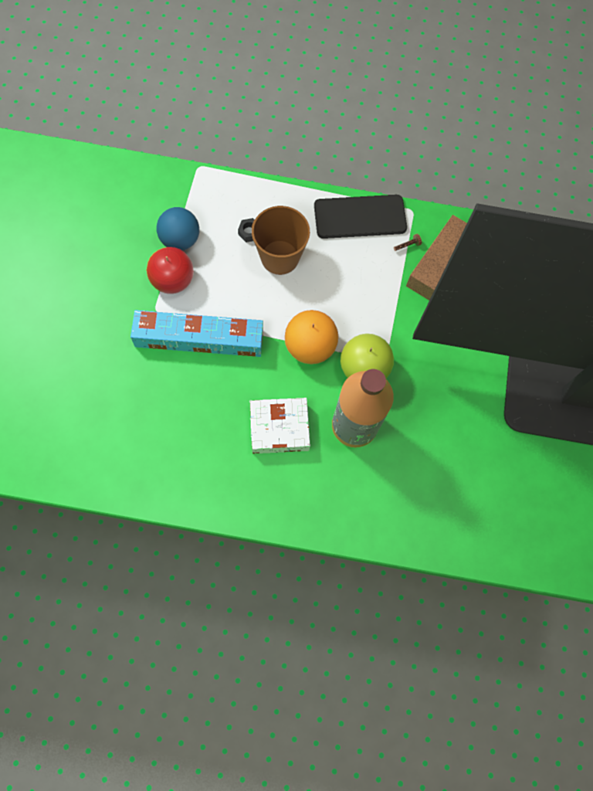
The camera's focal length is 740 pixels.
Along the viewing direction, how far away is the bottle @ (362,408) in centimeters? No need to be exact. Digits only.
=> 95
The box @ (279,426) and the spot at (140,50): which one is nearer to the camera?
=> box @ (279,426)
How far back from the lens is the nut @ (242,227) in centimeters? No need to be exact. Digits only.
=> 118
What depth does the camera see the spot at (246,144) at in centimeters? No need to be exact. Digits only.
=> 213
